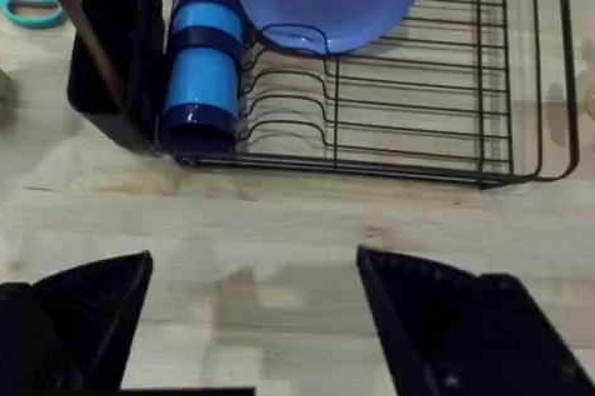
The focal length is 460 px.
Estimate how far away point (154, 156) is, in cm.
50.4
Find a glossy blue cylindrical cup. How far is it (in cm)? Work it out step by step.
Position in the image: (205, 44)
Opposite edges: (171, 75), (237, 79)
Span in the image = √((237 − 171)² + (79 − 75)²) = 66 px
True span ≈ 6.4 cm
Depth = focal length × true span ÷ span in the image = 460 × 6.4 ÷ 66 = 44.6 cm
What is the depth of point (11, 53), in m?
0.526
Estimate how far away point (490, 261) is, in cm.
48.7
